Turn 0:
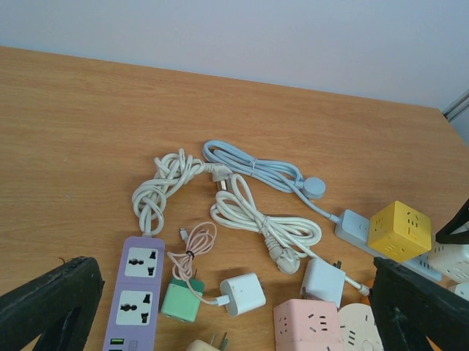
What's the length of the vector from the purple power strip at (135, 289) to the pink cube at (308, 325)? Just about 196 mm.
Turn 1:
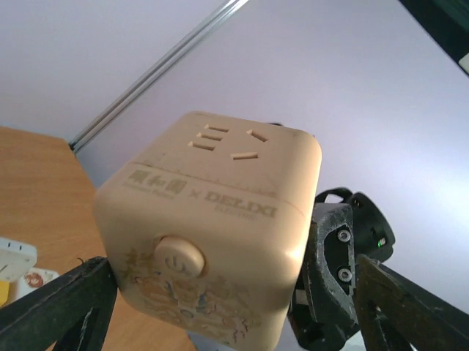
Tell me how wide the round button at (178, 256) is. I'd say 13 mm.
